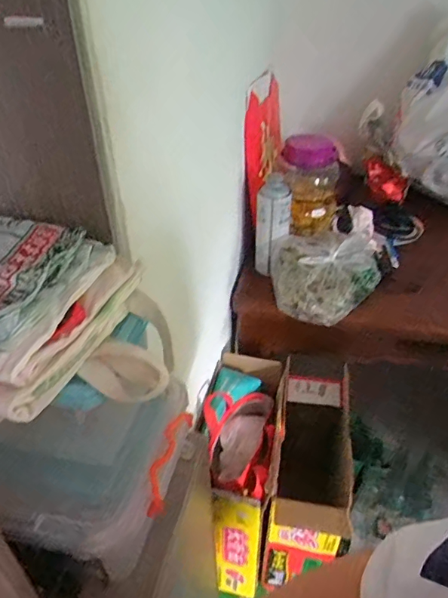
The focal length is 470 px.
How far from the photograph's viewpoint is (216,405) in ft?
3.120

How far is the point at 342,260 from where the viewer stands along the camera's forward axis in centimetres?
108.0

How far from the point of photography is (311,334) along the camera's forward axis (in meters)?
1.160

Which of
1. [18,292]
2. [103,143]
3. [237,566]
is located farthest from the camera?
[237,566]

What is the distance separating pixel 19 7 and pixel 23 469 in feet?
1.402

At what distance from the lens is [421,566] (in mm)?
325

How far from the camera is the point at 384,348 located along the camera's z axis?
3.590 feet

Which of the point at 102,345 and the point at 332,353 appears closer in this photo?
the point at 102,345

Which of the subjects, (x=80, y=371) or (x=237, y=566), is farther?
(x=237, y=566)

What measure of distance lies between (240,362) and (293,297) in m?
0.198

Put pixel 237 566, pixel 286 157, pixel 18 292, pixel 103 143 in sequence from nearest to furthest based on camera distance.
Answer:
1. pixel 18 292
2. pixel 103 143
3. pixel 237 566
4. pixel 286 157

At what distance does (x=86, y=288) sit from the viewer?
42.2 cm

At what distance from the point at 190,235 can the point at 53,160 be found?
647 millimetres

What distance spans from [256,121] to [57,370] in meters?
0.903

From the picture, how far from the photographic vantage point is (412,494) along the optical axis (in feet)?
3.983

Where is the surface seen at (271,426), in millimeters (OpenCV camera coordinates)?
(96, 258, 949)

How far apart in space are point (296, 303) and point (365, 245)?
0.234 metres

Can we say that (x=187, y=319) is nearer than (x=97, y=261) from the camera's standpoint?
No

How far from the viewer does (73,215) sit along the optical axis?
0.481 metres

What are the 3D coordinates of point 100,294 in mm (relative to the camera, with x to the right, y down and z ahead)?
(-115, -5, 437)

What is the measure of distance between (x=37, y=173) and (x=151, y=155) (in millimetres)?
612

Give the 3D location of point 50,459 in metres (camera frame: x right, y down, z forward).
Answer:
(-0.182, 0.169, 0.493)

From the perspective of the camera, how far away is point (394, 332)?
3.483 feet
